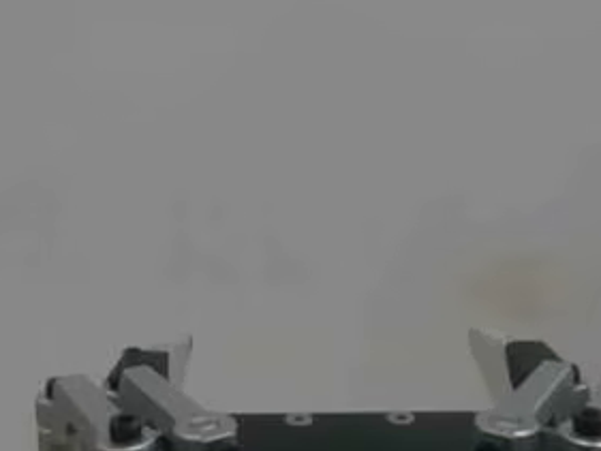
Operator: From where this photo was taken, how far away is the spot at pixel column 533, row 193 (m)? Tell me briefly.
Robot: 0.663 meters or so.
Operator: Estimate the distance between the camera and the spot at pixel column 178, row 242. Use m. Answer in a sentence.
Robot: The camera is 0.676 meters from the spot at pixel column 178, row 242.
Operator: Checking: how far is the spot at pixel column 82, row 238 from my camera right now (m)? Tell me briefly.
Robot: 0.675 meters, roughly.
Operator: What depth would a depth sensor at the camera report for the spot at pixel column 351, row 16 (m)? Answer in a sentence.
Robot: The depth is 0.665 meters.
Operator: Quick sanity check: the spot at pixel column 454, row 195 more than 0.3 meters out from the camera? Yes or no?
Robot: yes
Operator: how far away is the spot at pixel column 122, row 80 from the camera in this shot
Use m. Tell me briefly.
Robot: 0.667 meters from the camera.
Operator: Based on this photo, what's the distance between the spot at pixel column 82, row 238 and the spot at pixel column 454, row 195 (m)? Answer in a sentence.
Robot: It comes to 0.356 meters.
